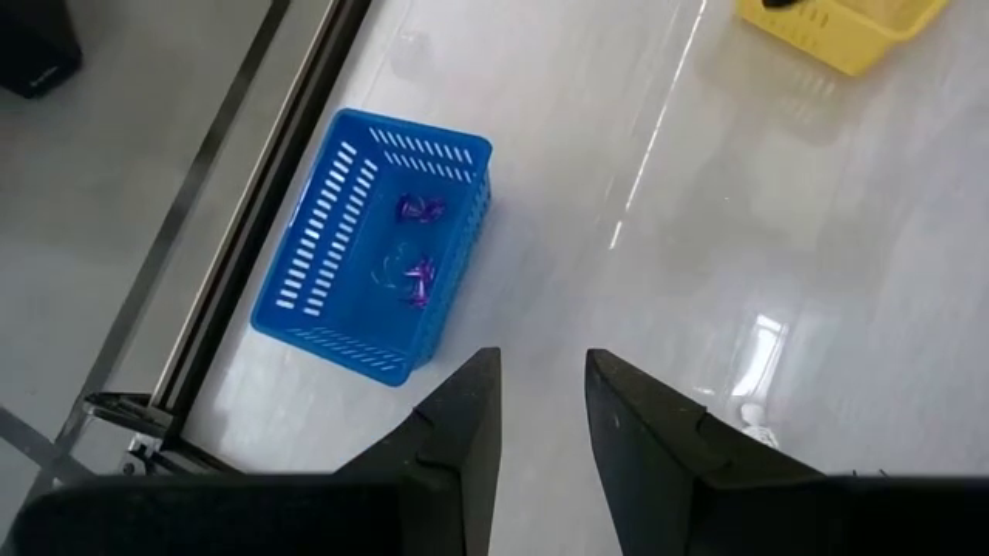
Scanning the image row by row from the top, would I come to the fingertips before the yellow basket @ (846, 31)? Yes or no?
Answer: No
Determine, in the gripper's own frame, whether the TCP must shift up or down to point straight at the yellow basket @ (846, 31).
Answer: up
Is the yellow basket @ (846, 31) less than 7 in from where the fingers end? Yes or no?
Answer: No
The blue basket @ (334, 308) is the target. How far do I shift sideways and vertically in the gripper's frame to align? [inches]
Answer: left: 5 and down: 3
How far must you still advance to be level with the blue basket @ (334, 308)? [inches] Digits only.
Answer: 9
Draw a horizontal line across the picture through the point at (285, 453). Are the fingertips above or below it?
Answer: Above
